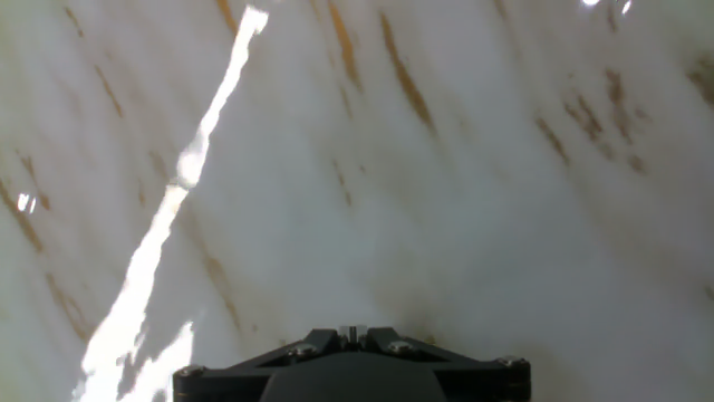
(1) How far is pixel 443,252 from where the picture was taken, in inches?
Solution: Approx. 11.0in
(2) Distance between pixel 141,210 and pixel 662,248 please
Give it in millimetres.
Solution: Approx. 301mm
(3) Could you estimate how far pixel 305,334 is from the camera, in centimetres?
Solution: Approx. 30.1cm
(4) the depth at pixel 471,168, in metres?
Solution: Approx. 0.274m
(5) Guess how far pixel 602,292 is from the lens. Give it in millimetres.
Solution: Approx. 260mm
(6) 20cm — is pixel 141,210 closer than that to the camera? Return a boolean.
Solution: False
